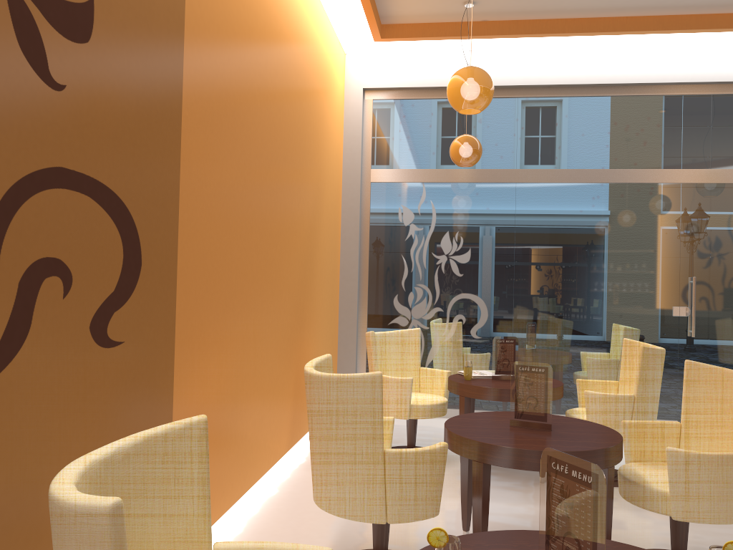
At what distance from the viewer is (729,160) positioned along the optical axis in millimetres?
6377

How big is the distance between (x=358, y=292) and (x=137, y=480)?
5300 mm

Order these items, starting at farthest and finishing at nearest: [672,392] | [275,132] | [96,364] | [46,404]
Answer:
1. [672,392]
2. [275,132]
3. [96,364]
4. [46,404]

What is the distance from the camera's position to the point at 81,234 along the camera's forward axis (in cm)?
211

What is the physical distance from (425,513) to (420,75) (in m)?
5.06

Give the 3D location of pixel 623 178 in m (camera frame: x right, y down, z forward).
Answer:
(2.63, -0.99, 6.51)

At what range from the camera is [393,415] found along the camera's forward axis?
4961 millimetres

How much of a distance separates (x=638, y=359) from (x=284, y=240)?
262cm

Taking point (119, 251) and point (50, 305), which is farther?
point (119, 251)

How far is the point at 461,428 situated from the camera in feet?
10.4

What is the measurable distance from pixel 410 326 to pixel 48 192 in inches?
202

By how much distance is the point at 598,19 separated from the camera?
6.07 metres

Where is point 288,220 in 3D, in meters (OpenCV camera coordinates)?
(-0.58, -0.40, 4.71)

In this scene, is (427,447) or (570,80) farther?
(570,80)

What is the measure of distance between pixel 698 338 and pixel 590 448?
4242 mm

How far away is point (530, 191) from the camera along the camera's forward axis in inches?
262

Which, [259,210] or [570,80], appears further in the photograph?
[570,80]

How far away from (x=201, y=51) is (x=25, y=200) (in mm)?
1505

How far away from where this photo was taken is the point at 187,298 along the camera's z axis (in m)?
2.96

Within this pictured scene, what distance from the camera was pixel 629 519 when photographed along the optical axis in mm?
3865

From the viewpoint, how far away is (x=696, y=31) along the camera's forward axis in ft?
19.7

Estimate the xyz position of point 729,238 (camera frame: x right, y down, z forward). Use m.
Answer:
(3.63, -0.37, 6.36)

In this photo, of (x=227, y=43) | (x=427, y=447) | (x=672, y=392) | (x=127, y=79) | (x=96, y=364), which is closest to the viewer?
(x=96, y=364)
